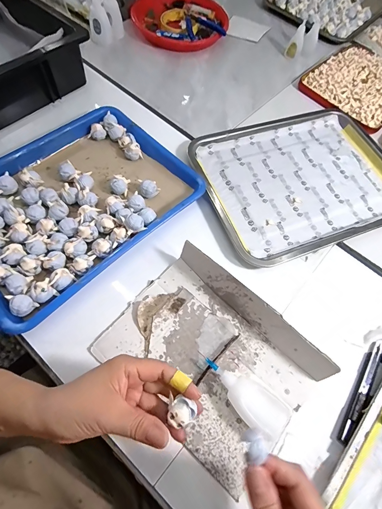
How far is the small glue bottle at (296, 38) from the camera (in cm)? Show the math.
Edges: (305, 20), (285, 57)
Actual size ≈ 9.2 cm
Size in the image = √((305 - 285)² + (57 - 20)²) = 42 px
Focal length ≈ 280 px
Depth = focal length · actual size / size in the image = 280 · 9.2 / 42 = 61.3 cm
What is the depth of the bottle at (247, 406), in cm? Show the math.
Edges: (205, 357), (280, 435)
Actual size ≈ 12.3 cm
Size in the image = √((280 - 205)² + (435 - 357)²) = 108 px
Depth = focal length · actual size / size in the image = 280 · 12.3 / 108 = 31.9 cm
